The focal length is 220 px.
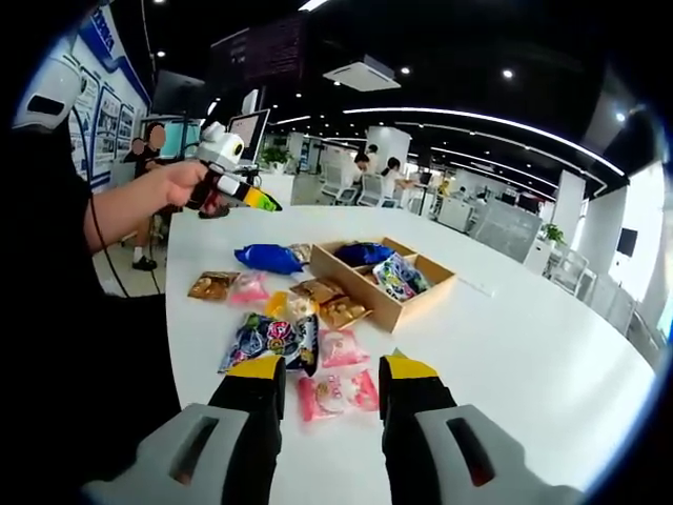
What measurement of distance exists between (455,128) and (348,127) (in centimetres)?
269.3

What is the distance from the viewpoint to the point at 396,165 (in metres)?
3.04

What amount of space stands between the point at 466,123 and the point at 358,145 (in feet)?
9.27

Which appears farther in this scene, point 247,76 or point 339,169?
point 339,169

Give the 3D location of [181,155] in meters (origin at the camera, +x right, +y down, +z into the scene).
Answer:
(-1.084, -0.728, 1.197)

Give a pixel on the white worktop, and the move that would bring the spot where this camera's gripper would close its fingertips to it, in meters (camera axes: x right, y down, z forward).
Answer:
(505, 347), offset (0.267, 0.092, 0.126)

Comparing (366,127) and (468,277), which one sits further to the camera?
(366,127)

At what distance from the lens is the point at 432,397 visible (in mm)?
61

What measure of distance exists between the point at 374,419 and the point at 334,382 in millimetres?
54

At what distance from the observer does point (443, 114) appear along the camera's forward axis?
12.012 ft

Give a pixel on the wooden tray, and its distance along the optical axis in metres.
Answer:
[413, 303], 0.278 metres

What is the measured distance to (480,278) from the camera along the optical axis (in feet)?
1.64

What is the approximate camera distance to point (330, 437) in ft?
0.45

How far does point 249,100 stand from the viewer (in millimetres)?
2858

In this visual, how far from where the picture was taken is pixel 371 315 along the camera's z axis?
29.6 centimetres

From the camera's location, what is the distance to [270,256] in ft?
1.15

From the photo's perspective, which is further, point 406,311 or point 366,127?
point 366,127

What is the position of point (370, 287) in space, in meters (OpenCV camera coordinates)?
(0.052, 0.042, 0.295)

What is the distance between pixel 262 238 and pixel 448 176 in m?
5.97
